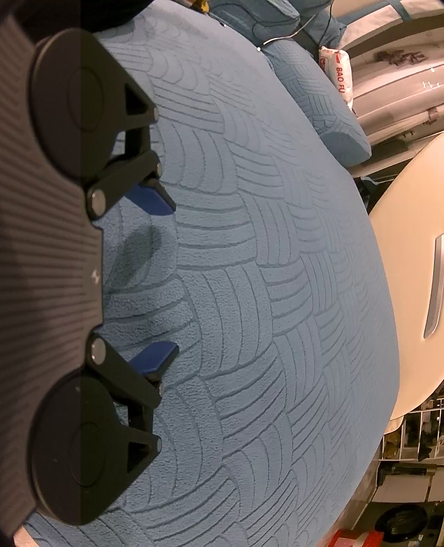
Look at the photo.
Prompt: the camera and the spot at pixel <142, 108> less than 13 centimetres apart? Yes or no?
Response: Yes.

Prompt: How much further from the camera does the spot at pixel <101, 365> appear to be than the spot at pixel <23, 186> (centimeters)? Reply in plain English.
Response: 2.5 centimetres more distance.

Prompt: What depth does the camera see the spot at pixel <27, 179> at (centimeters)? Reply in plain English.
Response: The camera is 3.6 centimetres from the spot at pixel <27, 179>.

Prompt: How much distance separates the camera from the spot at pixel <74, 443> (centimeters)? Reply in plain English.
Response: 4.3 centimetres, roughly.

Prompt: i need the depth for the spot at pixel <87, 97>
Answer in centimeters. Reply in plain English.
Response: Roughly 4.6 centimetres from the viewpoint.

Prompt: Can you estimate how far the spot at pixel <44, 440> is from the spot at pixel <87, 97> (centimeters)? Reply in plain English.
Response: It comes to 8.1 centimetres.

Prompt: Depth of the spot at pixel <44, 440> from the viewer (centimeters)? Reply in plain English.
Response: I'd say 3.5 centimetres.

